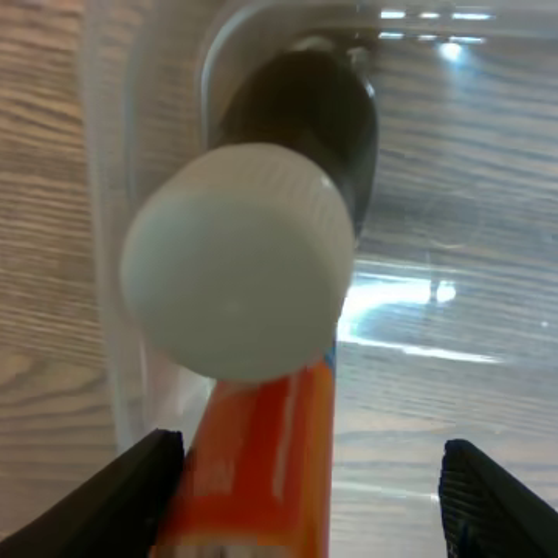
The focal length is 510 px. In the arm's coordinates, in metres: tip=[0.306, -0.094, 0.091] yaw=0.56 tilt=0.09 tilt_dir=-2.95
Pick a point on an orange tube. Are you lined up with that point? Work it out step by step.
Orange tube: pixel (268, 450)
Where the gripper would land: (315, 375)
Error right in the image ≈ -0.005 m
Error up in the image ≈ 0.011 m, ignoring height (the point only appears below the landing spot because of the viewpoint)
Image right, in the arm's axes = (cos(yaw), sin(yaw)) = (cos(0.56), sin(0.56)) = (0.847, 0.531)
Image up, in the arm's axes = (-sin(yaw), cos(yaw)) = (-0.531, 0.847)
Move = error right × image right + error up × image up = -0.005 × (0.847, 0.531) + 0.011 × (-0.531, 0.847) = (-0.010, 0.007) m
Goal = tip + move = (0.306, -0.094) + (-0.010, 0.007) = (0.296, -0.087) m
Distance to move = √((-0.010)² + 0.007²) = 0.012 m
Lined up (within 0.02 m)? 0.012 < 0.02, so yes
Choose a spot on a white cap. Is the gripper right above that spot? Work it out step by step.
White cap: pixel (237, 259)
Where the gripper would land: (315, 375)
Error right in the image ≈ -0.006 m
Error up in the image ≈ 0.049 m
Image right, in the arm's axes = (cos(yaw), sin(yaw)) = (cos(0.56), sin(0.56)) = (0.847, 0.531)
Image up, in the arm's axes = (-sin(yaw), cos(yaw)) = (-0.531, 0.847)
Move = error right × image right + error up × image up = -0.006 × (0.847, 0.531) + 0.049 × (-0.531, 0.847) = (-0.031, 0.038) m
Goal = tip + move = (0.306, -0.094) + (-0.031, 0.038) = (0.275, -0.056) m
Distance to move = √((-0.031)² + 0.038²) = 0.049 m
Lined up (within 0.02 m)? 0.049 ≥ 0.02, so no
